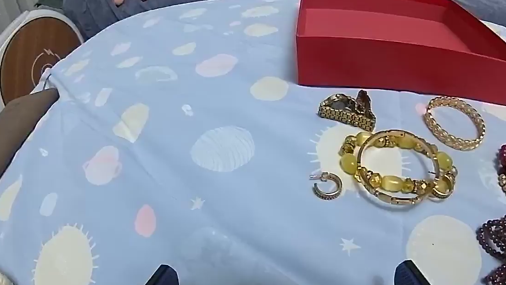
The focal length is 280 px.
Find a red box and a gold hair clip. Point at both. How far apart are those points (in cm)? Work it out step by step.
Red box: at (374, 56), depth ≈ 20.8 cm
Gold hair clip: at (341, 108), depth ≈ 21.0 cm
Offset across the image ≈ 5.6 cm
Depth offset = 21.0 - 20.8 = 0.2 cm
Distance = √(offset across the image² + depth offset²) = √(5.6² + 0.2²) = 5.6 cm
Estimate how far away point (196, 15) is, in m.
0.415
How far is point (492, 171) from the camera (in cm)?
17.1
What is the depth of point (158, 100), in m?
0.246
